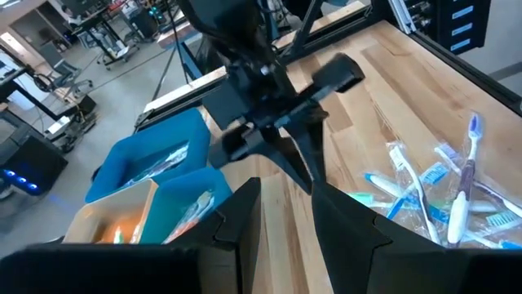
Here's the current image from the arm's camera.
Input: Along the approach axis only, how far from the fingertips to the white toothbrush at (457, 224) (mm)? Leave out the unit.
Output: 126
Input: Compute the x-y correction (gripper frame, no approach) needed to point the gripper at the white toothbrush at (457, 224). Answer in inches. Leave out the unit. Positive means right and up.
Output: 7.3, -4.1
